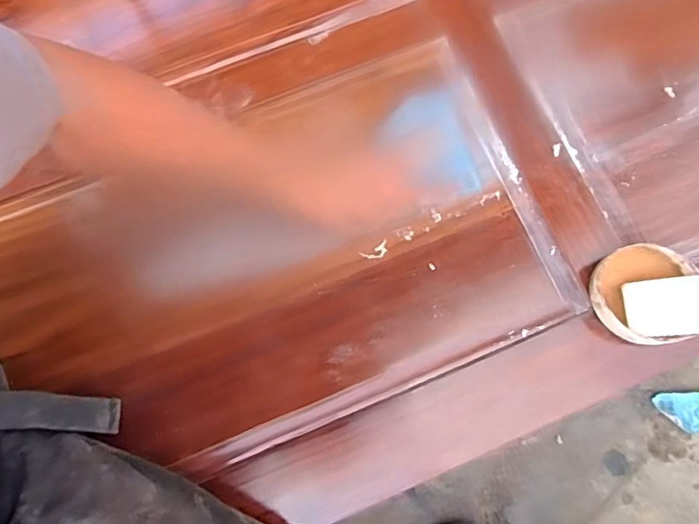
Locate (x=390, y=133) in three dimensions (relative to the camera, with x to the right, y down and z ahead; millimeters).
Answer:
(45, -143, 565)

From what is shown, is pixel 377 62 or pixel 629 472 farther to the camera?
pixel 629 472

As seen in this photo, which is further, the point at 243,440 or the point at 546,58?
the point at 546,58

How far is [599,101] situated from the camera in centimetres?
56.8

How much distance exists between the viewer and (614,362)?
51.0cm

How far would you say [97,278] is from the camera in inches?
21.24

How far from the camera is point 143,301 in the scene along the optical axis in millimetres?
532

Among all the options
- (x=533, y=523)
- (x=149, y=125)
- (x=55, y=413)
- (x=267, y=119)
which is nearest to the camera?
(x=149, y=125)

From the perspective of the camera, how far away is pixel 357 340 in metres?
0.521

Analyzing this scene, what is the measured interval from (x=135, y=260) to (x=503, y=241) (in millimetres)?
378

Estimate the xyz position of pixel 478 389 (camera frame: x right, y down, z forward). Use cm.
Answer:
(12.4, 12.0, 51.1)

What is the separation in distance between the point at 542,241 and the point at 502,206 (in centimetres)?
5.5

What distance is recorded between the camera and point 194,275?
1.757ft

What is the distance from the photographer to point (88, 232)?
552 millimetres

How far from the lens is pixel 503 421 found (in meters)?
0.498

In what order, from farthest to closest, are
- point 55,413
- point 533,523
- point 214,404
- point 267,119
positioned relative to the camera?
point 533,523 → point 267,119 → point 214,404 → point 55,413

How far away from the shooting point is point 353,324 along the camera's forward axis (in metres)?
0.524

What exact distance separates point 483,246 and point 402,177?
11.1cm

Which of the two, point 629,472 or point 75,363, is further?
point 629,472

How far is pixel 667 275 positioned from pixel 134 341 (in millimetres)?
524

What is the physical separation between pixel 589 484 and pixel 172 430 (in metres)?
0.743

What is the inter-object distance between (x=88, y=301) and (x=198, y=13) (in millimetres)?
356

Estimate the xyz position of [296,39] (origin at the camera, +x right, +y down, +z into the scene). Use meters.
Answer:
(-0.062, -0.265, 0.601)
